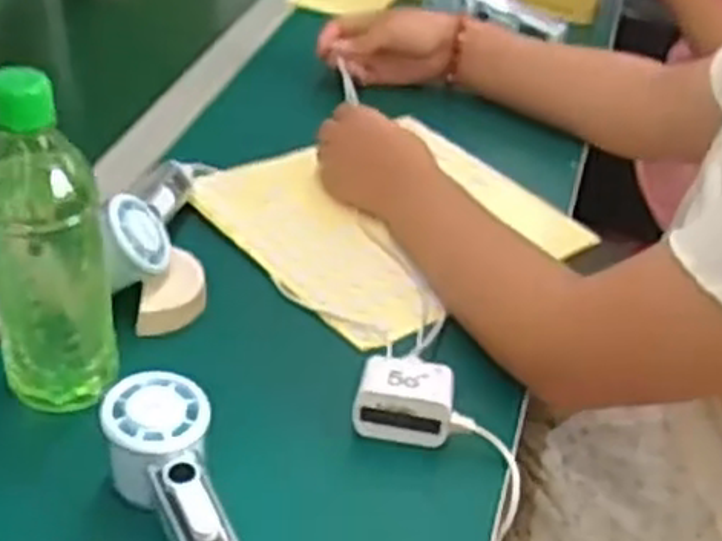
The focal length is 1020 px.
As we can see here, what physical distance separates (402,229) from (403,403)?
0.22 meters

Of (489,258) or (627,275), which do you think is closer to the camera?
(627,275)

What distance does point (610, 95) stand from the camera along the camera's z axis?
36.26 inches

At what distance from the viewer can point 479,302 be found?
0.71 meters

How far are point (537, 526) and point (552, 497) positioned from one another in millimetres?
26

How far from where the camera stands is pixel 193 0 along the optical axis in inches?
89.87

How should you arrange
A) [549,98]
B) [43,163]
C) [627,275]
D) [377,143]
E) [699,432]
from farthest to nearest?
[549,98] → [377,143] → [699,432] → [627,275] → [43,163]

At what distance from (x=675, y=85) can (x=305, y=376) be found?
43.5 centimetres

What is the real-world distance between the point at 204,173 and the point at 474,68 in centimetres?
30.1

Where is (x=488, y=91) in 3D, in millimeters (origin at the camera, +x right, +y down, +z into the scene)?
(122, -166, 993)

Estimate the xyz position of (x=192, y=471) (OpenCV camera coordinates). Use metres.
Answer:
(-0.088, 0.106, 0.534)

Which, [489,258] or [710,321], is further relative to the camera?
[489,258]

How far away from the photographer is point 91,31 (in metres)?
2.14

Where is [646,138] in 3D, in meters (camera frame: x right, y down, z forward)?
(0.249, -0.112, 0.902)

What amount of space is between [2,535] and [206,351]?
0.18 meters

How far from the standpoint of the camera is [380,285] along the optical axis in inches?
29.35

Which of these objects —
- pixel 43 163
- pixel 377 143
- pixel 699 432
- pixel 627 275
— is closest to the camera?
pixel 43 163

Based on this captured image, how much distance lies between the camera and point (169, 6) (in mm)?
2241

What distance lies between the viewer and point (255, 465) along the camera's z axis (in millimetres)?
602

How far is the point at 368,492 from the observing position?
1.936ft

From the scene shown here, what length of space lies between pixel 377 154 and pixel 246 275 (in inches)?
6.05

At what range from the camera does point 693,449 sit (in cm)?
69.5

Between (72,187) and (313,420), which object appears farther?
(313,420)
